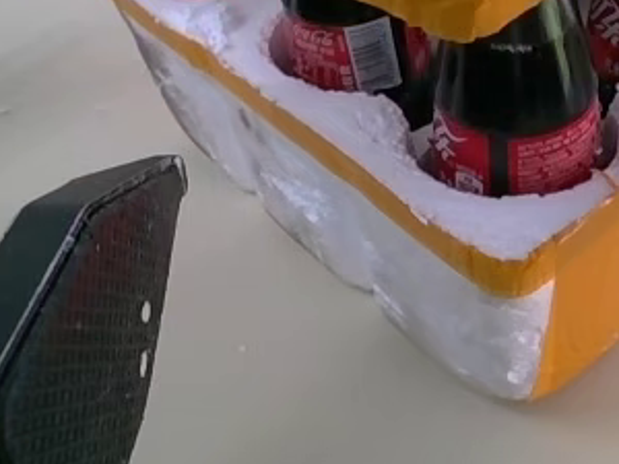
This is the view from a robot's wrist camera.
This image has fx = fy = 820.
Does the gap between the lens and the spot at pixel (151,217) exceed 0.05 meters?
yes
Tell me if the cola bottles located at (514,116) is farther away than the spot at pixel (46,448).
yes
Check whether the distance from the camera to the spot at pixel (197,106) exceeds 0.22 meters.
yes
